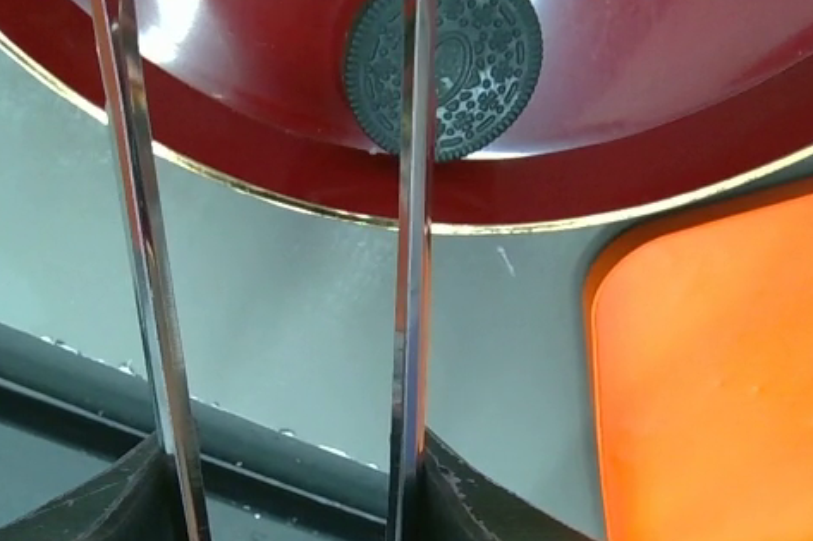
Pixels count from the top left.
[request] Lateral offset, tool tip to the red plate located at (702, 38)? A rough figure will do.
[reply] Right: 10 cm
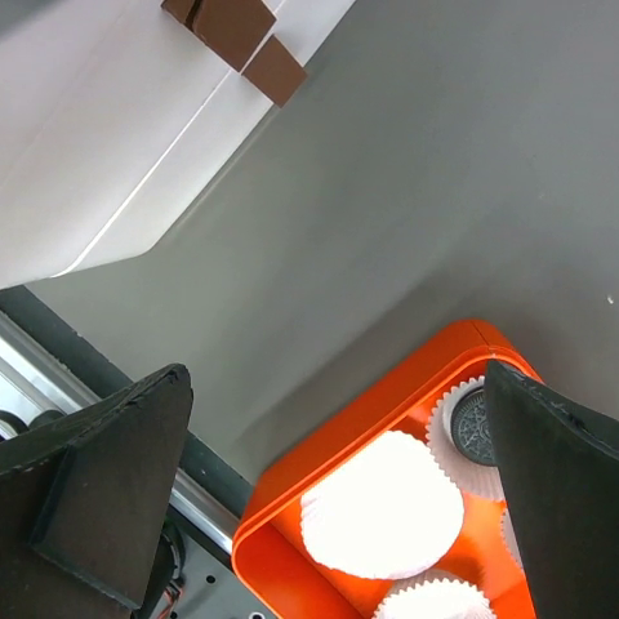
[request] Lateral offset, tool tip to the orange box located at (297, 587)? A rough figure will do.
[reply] Left: 2 cm
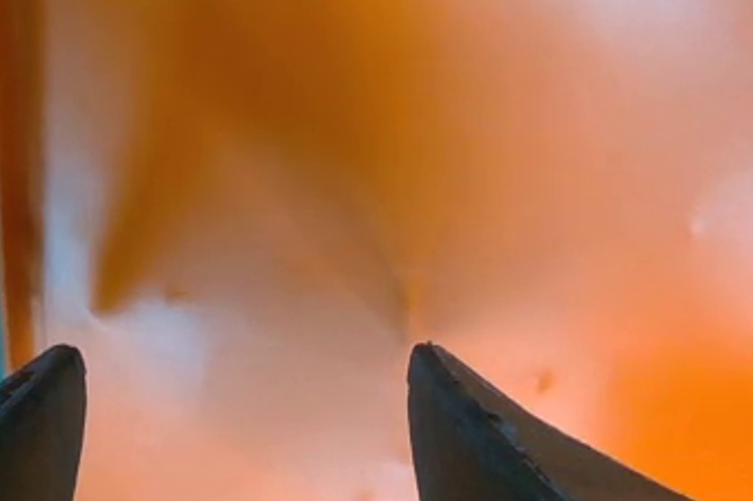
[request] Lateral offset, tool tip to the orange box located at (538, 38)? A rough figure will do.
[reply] Right: 4 cm
